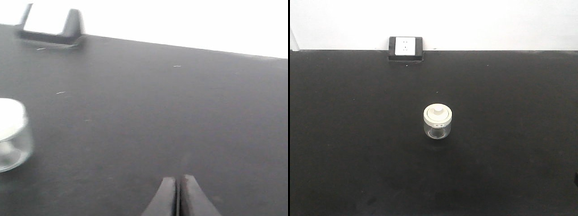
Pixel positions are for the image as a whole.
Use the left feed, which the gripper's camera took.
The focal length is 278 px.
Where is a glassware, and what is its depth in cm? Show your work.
Location: (9, 136)
Edges: (14, 99), (14, 168)
Size in the image = 168 - 99 = 69 px
Real size ~ 9.6 cm
Distance from the camera = focal length * real size / size in the image = 278 * 9.6 / 69 = 38.7 cm
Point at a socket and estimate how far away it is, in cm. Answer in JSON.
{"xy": [49, 26], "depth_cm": 72.2}
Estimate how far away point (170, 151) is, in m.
0.462
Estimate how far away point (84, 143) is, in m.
0.458
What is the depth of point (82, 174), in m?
0.408
